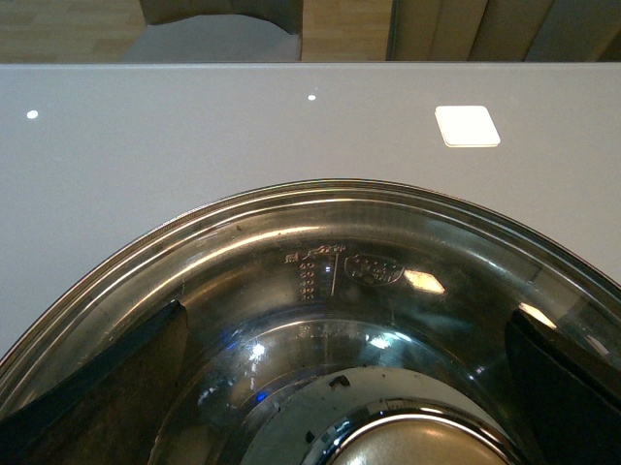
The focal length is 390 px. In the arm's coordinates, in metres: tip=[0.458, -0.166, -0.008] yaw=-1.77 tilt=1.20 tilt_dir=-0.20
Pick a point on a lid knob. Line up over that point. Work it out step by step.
Lid knob: at (408, 449)
Where the gripper would land: (310, 452)
Offset right in the image ≈ 0.008 m
Offset up in the image ≈ -0.034 m
Image right, in the arm's axes = (cos(yaw), sin(yaw)) = (cos(-1.77), sin(-1.77)) = (-0.198, -0.980)
Image up, in the arm's axes = (-sin(yaw), cos(yaw)) = (0.980, -0.198)
Move = offset right * image right + offset up * image up = 0.008 * (-0.198, -0.980) + (-0.034) * (0.980, -0.198) = (-0.035, -0.001) m
New position = tip + move = (0.458, -0.166) + (-0.035, -0.001) = (0.423, -0.167) m
Distance to move = sqrt((-0.035)^2 + (-0.001)^2) = 0.035 m
Lined up already (within 0.02 m)? 0.035 >= 0.02, so no
